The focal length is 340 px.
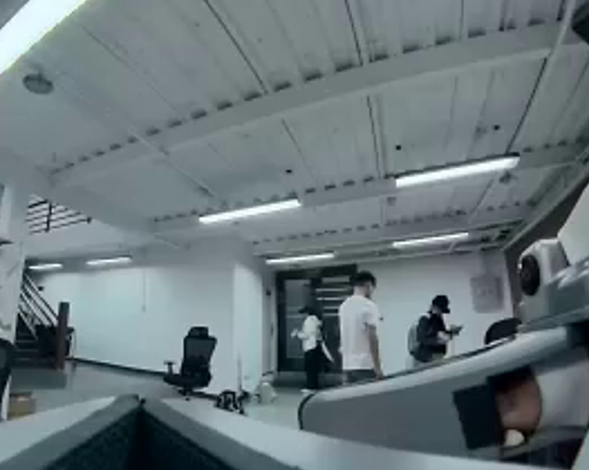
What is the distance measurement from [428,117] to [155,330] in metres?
4.70

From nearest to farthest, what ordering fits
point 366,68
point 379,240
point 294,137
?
point 366,68 → point 294,137 → point 379,240

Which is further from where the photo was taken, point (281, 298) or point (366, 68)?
point (281, 298)

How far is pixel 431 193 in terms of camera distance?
15.785ft

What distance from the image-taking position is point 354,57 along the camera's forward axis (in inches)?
92.93

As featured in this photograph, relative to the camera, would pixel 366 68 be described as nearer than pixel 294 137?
Yes

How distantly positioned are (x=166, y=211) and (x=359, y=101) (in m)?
3.12

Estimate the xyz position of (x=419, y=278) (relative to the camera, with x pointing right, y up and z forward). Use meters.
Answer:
(2.107, -0.704, 6.046)

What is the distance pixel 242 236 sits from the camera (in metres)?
5.80

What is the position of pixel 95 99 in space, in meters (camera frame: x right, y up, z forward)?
(-1.473, 1.116, 2.220)

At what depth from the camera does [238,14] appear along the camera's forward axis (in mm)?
1841

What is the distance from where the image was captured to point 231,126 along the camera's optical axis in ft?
8.53

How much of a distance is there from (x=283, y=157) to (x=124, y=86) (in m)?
1.83

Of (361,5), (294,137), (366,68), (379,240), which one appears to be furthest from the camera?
(379,240)

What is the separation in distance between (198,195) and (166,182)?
0.56 metres

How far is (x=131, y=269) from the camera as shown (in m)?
5.25

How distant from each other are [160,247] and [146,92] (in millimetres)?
3579

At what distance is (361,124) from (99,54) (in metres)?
2.29

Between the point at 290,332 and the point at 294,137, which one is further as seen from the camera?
the point at 290,332

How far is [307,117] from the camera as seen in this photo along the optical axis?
298.3 centimetres

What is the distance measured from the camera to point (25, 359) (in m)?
4.00

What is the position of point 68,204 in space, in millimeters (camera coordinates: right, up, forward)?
(-2593, 381, 3329)

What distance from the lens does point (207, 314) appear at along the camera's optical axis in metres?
5.14
